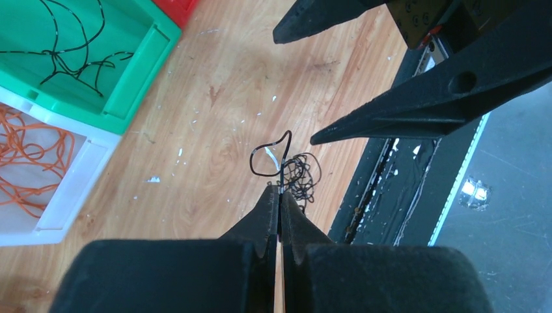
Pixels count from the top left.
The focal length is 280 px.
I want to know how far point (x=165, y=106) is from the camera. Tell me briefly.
Roughly 31.0 centimeters from the viewpoint.
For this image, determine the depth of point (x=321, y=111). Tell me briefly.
About 35.4 centimeters from the camera.
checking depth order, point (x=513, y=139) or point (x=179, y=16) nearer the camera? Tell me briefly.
point (x=179, y=16)
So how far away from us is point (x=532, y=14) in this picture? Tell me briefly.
Estimated at 8.7 centimeters.
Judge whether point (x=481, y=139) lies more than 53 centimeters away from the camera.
no
